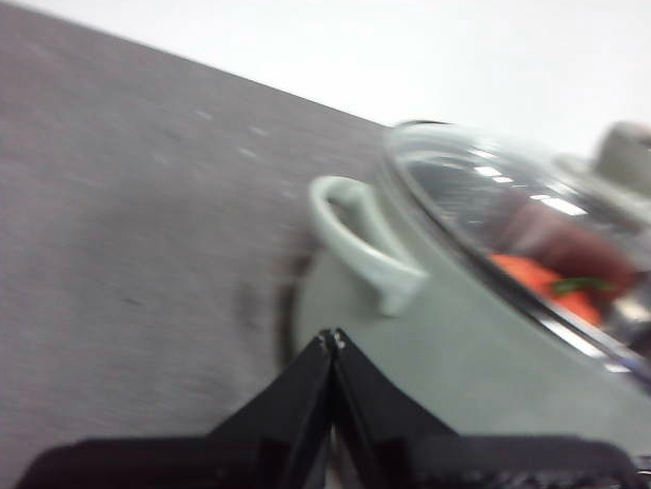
the steamer at 449,344 depth estimate:
18.7 centimeters
the point at 479,384 depth estimate:
18.0 centimeters
the point at 307,445 depth estimate:
8.8 centimeters
the point at 512,403 depth estimate:
17.5 centimeters
the point at 168,181 depth estimate:
40.6 centimeters
the point at 5,419 depth estimate:
20.3 centimeters
